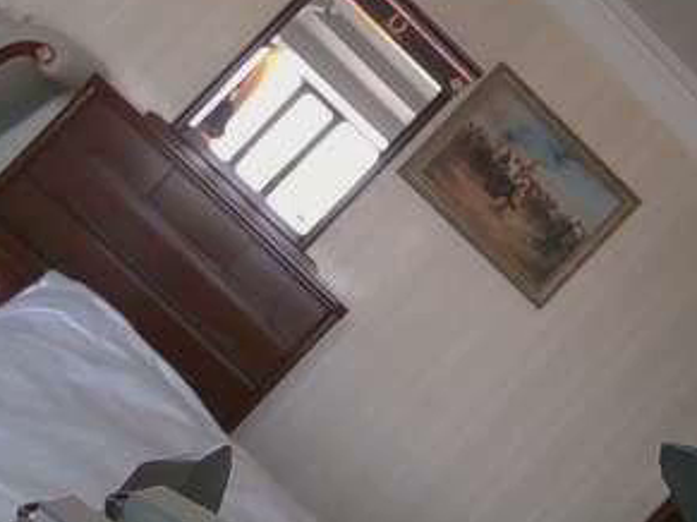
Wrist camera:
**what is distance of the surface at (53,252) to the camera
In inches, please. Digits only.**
125.6

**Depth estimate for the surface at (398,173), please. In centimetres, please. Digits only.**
369.6

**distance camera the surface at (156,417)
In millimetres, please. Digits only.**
1496

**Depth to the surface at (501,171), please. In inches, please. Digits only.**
146.4

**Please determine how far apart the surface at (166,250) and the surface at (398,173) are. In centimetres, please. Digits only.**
98.8

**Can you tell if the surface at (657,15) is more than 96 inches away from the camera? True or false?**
True.

